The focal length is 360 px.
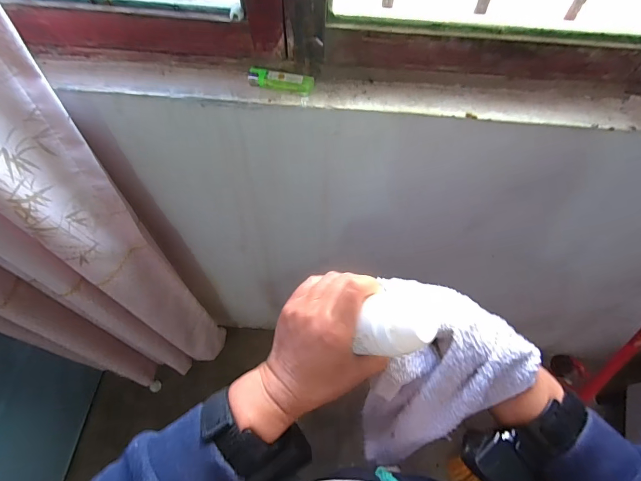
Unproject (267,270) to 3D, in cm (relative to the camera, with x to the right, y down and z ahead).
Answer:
(-12.0, 6.7, 81.6)

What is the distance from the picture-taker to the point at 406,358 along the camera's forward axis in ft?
1.001

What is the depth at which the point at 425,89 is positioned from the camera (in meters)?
0.448

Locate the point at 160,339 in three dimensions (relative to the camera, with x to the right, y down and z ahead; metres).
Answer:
(-0.363, 0.225, 0.822)

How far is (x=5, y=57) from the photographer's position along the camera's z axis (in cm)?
33.8

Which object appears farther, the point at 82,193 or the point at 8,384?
the point at 8,384

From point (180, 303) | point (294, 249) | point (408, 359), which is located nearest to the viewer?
point (408, 359)

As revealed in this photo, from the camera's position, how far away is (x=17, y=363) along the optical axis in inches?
32.61

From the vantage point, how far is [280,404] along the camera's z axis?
27.9 centimetres

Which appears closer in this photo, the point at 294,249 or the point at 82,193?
the point at 82,193

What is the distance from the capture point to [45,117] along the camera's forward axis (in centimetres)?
39.0

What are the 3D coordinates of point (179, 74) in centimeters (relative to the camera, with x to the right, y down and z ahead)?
(-17.6, -20.7, 45.1)

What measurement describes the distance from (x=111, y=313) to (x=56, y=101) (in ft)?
1.310

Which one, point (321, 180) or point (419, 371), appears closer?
point (419, 371)

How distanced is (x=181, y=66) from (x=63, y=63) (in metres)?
0.152

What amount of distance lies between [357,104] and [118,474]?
0.416 m

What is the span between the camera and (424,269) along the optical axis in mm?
710

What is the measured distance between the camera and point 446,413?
0.974 ft

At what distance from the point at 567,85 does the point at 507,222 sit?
23.4cm

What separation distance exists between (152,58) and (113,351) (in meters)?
0.662

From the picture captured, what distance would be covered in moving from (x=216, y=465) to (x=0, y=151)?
1.216ft

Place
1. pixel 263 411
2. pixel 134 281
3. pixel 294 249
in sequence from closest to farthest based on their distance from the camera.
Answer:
pixel 263 411 → pixel 134 281 → pixel 294 249

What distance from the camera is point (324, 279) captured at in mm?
310
